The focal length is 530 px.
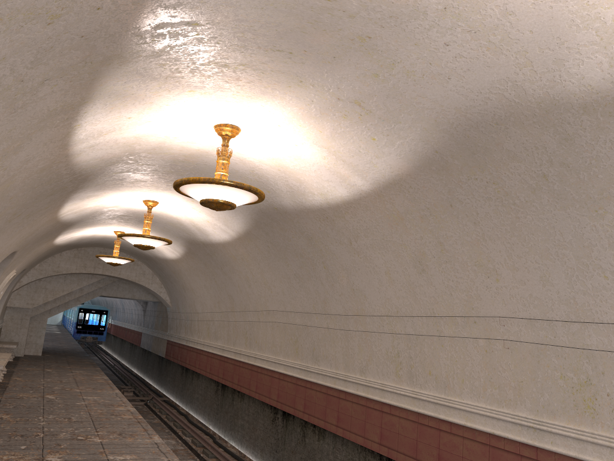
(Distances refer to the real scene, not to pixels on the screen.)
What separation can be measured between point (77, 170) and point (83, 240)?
10.2 m

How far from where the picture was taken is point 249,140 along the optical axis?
630 cm

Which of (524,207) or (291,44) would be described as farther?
(524,207)

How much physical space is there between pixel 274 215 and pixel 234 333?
18.7 feet

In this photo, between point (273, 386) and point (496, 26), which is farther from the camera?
point (273, 386)

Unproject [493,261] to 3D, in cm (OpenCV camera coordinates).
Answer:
(188, 31, 534)

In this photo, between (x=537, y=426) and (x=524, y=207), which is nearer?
(x=524, y=207)

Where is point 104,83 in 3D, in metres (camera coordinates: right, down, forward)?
(-1.57, -1.14, 4.12)

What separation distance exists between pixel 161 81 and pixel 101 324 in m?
35.9

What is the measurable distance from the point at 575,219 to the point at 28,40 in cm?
410

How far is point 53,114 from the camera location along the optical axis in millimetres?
4231

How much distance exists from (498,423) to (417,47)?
388 cm

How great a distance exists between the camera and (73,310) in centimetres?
4059

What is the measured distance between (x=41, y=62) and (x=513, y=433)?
520 cm

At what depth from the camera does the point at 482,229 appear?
5262mm

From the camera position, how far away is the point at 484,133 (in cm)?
444

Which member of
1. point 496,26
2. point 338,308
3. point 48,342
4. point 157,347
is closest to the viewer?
point 496,26

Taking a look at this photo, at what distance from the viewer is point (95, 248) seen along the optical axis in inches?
736

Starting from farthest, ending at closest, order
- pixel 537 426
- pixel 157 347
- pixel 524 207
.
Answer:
1. pixel 157 347
2. pixel 537 426
3. pixel 524 207

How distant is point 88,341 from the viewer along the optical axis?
3642cm

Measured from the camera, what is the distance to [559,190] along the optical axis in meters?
4.34

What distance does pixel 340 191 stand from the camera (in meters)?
6.65

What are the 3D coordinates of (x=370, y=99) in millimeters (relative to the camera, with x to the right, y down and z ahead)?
(564, -1162, 4737)
